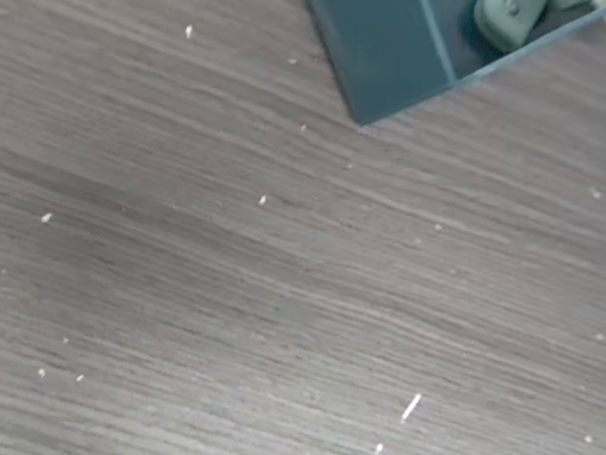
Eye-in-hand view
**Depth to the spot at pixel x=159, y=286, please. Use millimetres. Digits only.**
188

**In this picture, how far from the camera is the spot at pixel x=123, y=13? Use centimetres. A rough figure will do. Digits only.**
19

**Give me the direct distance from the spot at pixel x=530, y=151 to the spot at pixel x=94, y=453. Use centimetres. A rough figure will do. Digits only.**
18

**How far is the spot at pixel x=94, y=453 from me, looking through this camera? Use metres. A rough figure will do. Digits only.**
0.18

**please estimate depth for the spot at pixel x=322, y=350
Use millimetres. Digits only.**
205

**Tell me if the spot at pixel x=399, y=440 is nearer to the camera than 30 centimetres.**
yes

